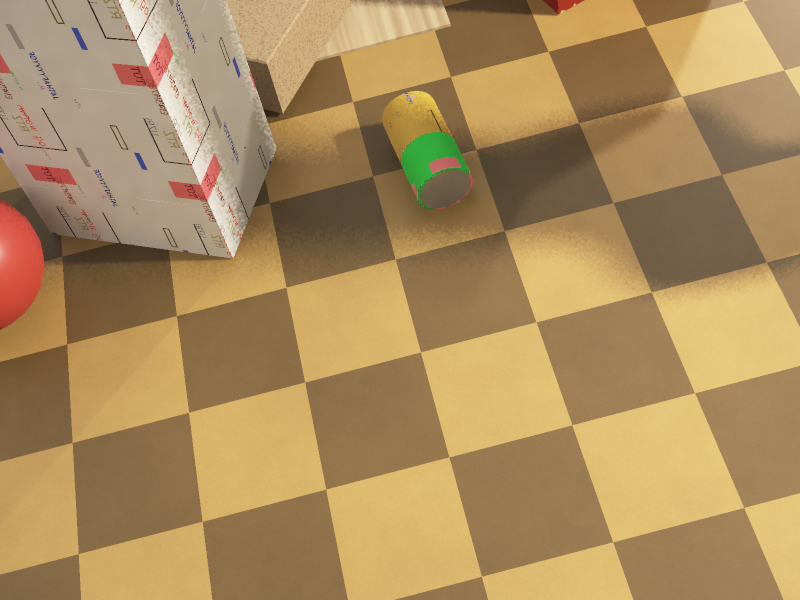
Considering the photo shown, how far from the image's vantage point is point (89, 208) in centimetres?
48.9

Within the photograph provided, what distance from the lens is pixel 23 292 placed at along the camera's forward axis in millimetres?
467

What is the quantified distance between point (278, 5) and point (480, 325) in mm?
190

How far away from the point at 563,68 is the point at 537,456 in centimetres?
20.4

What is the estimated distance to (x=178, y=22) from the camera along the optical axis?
41.5cm

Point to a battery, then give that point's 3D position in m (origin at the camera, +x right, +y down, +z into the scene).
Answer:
(427,150), at (0.012, -0.065, 0.481)

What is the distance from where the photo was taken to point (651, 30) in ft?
1.766

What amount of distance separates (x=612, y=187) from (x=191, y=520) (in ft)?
0.747

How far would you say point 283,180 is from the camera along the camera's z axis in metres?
0.517

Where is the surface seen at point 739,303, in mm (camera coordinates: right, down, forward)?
(137, 1, 449)

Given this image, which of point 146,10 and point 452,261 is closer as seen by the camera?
point 146,10

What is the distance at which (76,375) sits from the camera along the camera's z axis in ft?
1.550

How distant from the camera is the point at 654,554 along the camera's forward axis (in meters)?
0.397

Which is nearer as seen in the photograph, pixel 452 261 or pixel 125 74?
pixel 125 74

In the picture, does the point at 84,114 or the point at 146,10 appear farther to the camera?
the point at 84,114

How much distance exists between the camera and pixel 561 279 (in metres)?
0.466

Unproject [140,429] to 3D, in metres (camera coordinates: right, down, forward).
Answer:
(-0.106, 0.053, 0.454)

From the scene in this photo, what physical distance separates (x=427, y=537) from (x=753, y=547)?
11.6 cm
